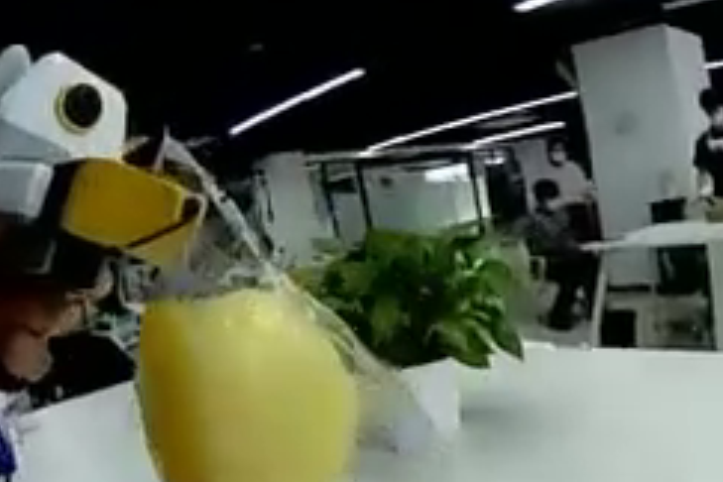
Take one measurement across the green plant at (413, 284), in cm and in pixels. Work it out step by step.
Real span: about 17.8 cm
Opposite edges: (413, 233), (413, 364)
Span in the image = 364 - 233 = 131 px
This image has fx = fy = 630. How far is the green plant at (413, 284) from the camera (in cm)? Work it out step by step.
Distance from the camera = focal length * real span / span in the image = 630 * 17.8 / 131 = 85.6 cm
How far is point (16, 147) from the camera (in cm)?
23.7
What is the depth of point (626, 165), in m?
5.594
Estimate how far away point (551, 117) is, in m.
5.971
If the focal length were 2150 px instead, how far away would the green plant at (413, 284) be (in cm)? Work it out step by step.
Distance from the camera = focal length * real span / span in the image = 2150 * 17.8 / 131 = 292.1 cm
